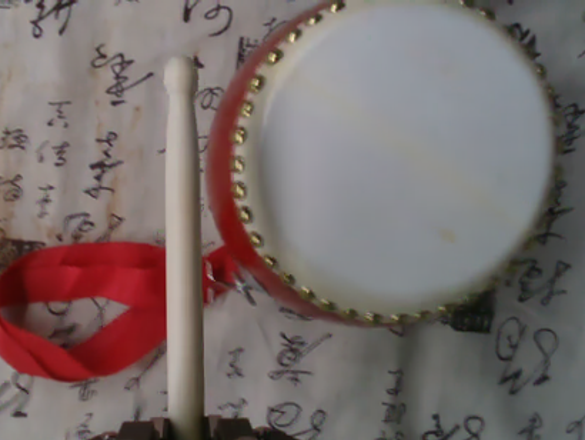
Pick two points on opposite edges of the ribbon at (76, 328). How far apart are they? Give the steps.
Actual size ≈ 8.5 cm
Opposite edges: (75, 245), (78, 380)
Apparent size = √((78 - 75)² + (380 - 245)²) = 135 px
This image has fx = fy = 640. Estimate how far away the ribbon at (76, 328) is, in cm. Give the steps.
Distance = focal length · actual size / apparent size = 640 · 8.5 / 135 = 40.3 cm
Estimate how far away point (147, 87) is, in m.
0.414
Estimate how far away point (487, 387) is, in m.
0.431
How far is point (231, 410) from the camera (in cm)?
42.9
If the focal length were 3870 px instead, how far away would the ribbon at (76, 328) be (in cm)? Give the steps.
Distance = focal length · actual size / apparent size = 3870 · 8.5 / 135 = 243.7 cm
